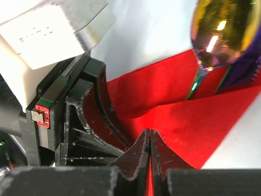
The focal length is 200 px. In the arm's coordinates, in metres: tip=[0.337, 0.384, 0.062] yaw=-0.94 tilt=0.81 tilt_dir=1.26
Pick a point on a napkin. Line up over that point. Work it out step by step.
Napkin: at (210, 119)
Where the gripper would land: (173, 119)
Gap right in the image ≈ 0.033 m
Gap up in the image ≈ 0.004 m
Image right, in the arm's axes = (cos(yaw), sin(yaw)) = (cos(-0.94), sin(-0.94)) = (0.590, -0.808)
Image up, in the arm's axes = (-sin(yaw), cos(yaw)) = (0.808, 0.590)
Move = gap right × image right + gap up × image up = 0.033 × (0.590, -0.808) + 0.004 × (0.808, 0.590) = (0.023, -0.024) m
Goal = tip + move = (0.337, 0.384) + (0.023, -0.024) = (0.360, 0.360) m
Length of the move = √(0.023² + (-0.024)²) = 0.033 m
Lined up already (within 0.02 m)? 0.033 ≥ 0.02, so no
